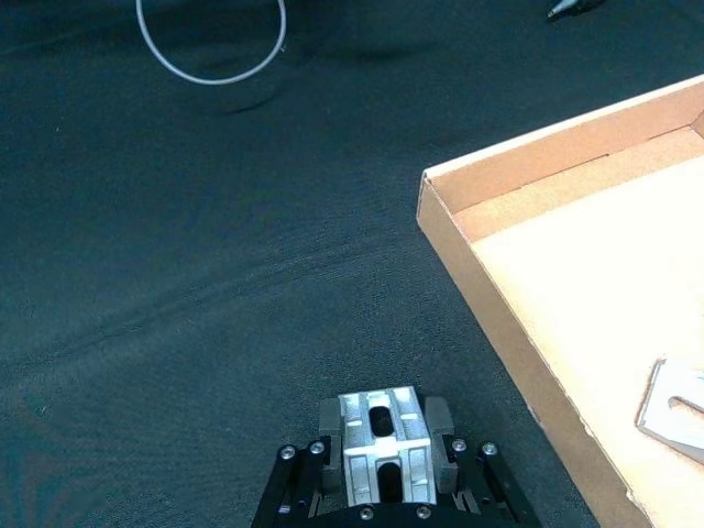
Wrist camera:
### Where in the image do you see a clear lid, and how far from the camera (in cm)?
no clear lid in this image

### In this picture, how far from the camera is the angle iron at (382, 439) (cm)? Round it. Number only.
16

